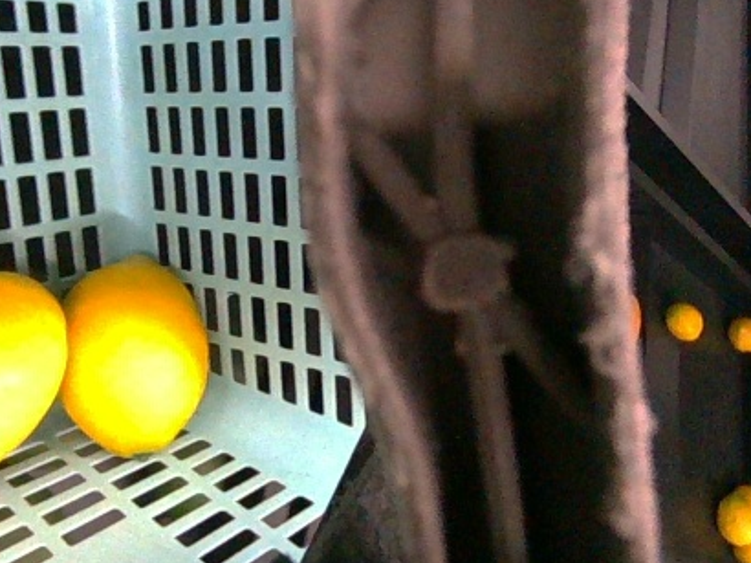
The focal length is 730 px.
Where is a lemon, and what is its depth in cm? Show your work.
Pixel: (138, 343)
Opposite edges: (131, 454), (139, 256)
Apparent span = sqrt((139 - 131)**2 + (454 - 256)**2) = 198 px
Actual span ~ 8.3 cm
Depth = focal length * actual span / apparent span = 730 * 8.3 / 198 = 30.6 cm
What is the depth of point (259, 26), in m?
0.26
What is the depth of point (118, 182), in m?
0.33
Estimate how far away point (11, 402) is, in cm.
24.6
